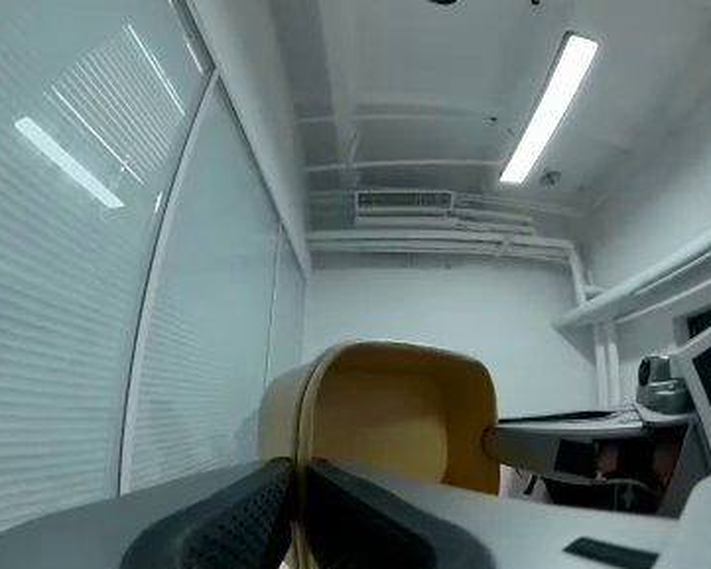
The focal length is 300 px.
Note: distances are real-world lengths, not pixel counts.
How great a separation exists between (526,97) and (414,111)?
91.9 cm

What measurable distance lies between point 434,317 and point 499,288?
837 millimetres

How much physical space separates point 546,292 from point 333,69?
3063 millimetres

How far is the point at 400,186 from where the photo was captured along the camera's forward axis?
124.39 inches

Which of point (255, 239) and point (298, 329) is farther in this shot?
point (298, 329)

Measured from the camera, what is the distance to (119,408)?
0.48 metres

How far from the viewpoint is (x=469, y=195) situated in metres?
2.96

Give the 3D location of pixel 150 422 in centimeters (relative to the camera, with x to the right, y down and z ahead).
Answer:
(-50.5, 34.7, 57.9)

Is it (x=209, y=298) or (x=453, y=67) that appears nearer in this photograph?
(x=209, y=298)

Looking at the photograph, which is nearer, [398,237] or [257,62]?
[257,62]

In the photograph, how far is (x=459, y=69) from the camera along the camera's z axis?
1982 millimetres

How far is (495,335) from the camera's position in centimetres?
299.5

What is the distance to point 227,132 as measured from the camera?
110.3 centimetres

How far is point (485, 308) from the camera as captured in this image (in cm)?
311.0

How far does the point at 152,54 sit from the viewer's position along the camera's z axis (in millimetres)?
585

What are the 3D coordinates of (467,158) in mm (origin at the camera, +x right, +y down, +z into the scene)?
(1100, -1210, 2778)

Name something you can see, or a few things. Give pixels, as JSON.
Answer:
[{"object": "container", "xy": [390, 424]}]

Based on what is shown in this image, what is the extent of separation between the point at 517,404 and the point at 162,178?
3301 millimetres
